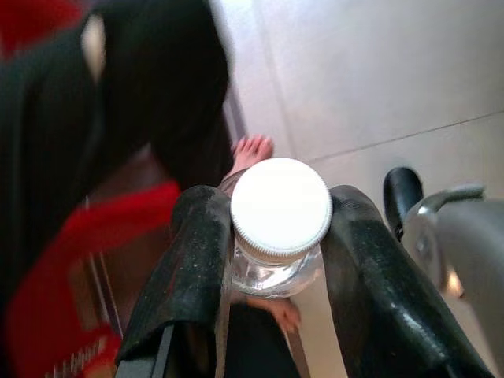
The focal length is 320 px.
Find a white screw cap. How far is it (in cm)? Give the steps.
Position in the image: (281, 205)
Endpoints: (231, 211), (331, 211)
Span in pixels = 331 - 231 = 100 px
Actual span ≈ 2.7 cm
Depth = focal length * actual span / span in pixels = 320 * 2.7 / 100 = 8.6 cm
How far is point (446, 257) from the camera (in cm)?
25.9
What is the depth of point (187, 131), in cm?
30.3
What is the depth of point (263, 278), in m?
0.116
